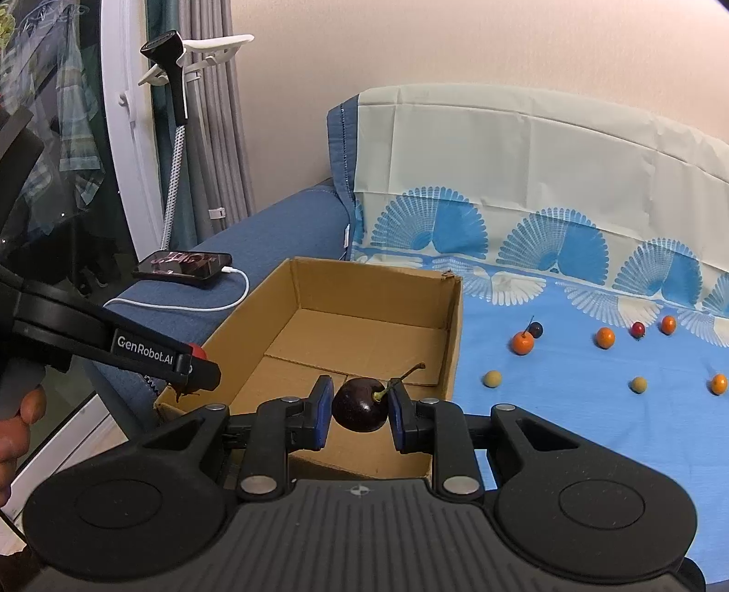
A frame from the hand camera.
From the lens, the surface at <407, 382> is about 46 cm away.
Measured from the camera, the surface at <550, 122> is 60 cm away.
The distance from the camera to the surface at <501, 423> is 8 cm.
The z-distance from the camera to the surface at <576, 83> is 62 cm.
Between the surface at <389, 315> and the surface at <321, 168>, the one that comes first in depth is the surface at <389, 315>.
